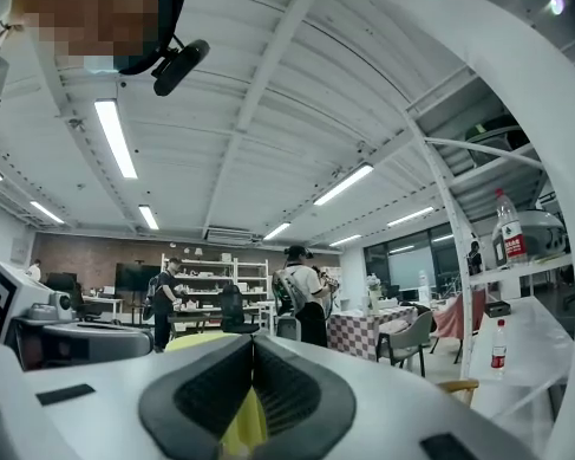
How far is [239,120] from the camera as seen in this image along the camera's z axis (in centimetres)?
176.2

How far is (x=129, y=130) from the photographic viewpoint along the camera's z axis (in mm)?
1624

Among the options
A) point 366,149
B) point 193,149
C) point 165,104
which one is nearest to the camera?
point 165,104

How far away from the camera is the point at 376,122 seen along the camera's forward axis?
2.132m

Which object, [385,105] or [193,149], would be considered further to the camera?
[193,149]

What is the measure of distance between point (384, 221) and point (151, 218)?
6.012m

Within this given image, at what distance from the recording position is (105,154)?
1.770 metres

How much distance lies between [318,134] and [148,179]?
2854 millimetres

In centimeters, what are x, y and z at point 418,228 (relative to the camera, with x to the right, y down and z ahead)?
(380.5, -11.6, 479.0)

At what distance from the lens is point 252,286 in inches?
203.98

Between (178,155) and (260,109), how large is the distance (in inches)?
53.65

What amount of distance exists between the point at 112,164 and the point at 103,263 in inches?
135.62

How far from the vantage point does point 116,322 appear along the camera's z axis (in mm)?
2786

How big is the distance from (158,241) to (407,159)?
20.519 ft

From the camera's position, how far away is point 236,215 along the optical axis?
4423mm

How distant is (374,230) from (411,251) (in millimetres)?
1310

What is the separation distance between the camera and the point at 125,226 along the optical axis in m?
3.955

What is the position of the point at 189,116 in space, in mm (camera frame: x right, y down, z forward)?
(-1086, -1375, 1757)

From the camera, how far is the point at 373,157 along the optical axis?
8.751 feet

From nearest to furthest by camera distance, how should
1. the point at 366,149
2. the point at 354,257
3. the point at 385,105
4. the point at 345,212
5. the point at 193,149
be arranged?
the point at 385,105 → the point at 193,149 → the point at 366,149 → the point at 345,212 → the point at 354,257

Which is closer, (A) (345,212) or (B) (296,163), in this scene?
(B) (296,163)

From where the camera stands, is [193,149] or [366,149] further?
[366,149]

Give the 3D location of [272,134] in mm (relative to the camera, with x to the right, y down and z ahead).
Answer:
(-169, -1255, 2239)
